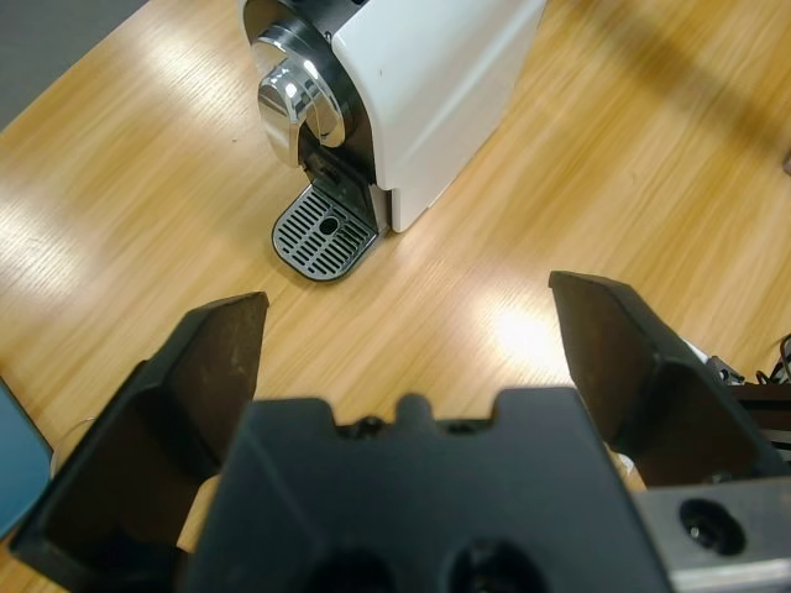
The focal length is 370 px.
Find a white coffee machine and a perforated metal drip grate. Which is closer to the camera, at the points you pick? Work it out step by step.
White coffee machine: pixel (383, 93), depth: about 18.9 cm
Perforated metal drip grate: pixel (319, 237), depth: about 34.7 cm
Depths: 18.9 < 34.7
Answer: white coffee machine
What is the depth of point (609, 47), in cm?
42.6
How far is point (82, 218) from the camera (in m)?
0.365
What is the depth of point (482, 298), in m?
0.367
